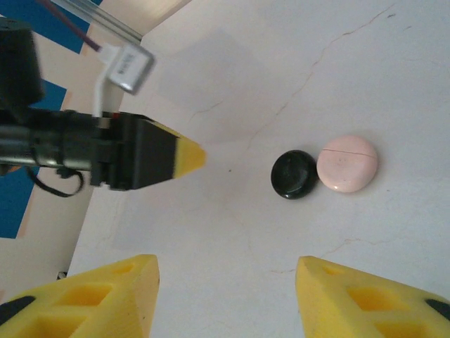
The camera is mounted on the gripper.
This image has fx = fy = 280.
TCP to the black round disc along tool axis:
6.4 in
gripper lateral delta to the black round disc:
Right 2.5 in
